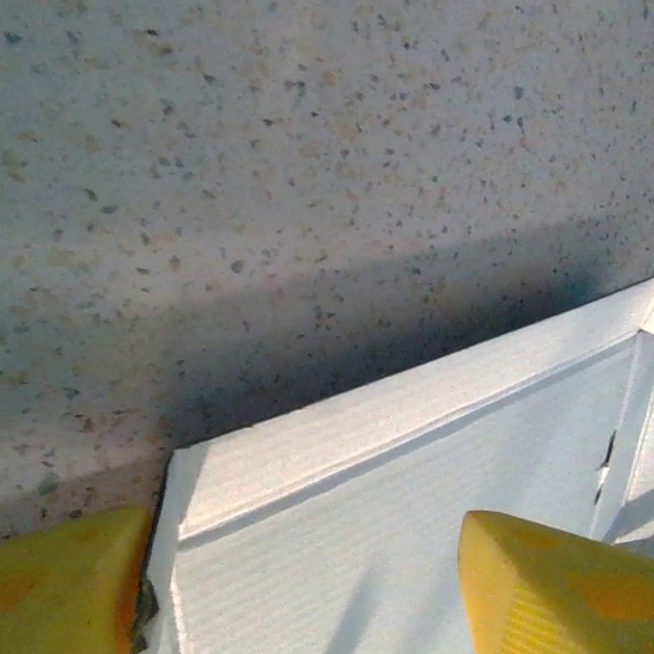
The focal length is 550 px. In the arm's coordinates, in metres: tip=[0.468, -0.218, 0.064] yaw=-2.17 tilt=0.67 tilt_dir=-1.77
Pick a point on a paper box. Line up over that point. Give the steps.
Paper box: pixel (305, 545)
Spot straight below the gripper: (219, 468)
Offset right in the picture ~ 0.028 m
Offset up in the picture ~ -0.032 m
Picture right, in the arm's axes = (cos(yaw), sin(yaw)) = (cos(-2.17), sin(-2.17)) = (-0.564, -0.826)
Picture up, in the arm's axes = (-sin(yaw), cos(yaw)) = (0.826, -0.564)
Move = offset right * picture right + offset up * picture up = 0.028 * (-0.564, -0.826) + (-0.032) * (0.826, -0.564) = (-0.042, -0.005) m
Target = tip + move = (0.468, -0.218) + (-0.042, -0.005) = (0.426, -0.223) m
Length of the move = sqrt((-0.042)**2 + (-0.005)**2) = 0.042 m
Lined up before moving (within 0.02 m)? 0.042 >= 0.02, so no
